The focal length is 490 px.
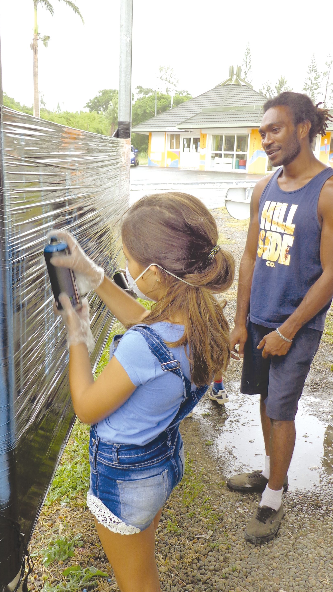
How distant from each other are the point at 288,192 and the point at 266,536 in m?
1.45

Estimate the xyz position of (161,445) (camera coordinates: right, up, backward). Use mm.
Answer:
(-13, -372, -1202)

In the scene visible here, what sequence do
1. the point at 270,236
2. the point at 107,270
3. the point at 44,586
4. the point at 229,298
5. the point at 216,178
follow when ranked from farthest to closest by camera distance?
the point at 216,178 > the point at 229,298 > the point at 107,270 > the point at 270,236 > the point at 44,586

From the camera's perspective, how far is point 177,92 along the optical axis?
57.0m

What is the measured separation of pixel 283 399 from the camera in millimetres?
2046

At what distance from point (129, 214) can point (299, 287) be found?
3.42 ft

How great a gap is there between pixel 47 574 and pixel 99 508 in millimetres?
798

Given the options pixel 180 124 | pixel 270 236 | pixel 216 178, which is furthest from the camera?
pixel 180 124

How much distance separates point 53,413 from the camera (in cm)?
145

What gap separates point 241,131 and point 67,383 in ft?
88.7

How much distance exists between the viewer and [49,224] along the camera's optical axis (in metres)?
1.27

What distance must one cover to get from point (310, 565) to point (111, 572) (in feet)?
2.61

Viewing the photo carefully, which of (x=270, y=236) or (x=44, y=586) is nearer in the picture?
(x=44, y=586)

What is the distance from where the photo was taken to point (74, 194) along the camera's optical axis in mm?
1587

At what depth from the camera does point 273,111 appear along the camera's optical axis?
6.89ft

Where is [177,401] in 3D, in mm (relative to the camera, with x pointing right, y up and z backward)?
(25, -255, -1162)

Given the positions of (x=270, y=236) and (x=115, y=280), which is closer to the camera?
(x=115, y=280)

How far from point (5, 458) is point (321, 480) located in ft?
6.61

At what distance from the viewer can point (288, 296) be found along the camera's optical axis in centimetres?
208

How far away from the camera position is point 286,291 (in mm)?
2079

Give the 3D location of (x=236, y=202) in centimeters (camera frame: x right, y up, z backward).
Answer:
(76, 101, -529)

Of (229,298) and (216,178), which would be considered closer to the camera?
(229,298)

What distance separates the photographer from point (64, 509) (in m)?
2.11
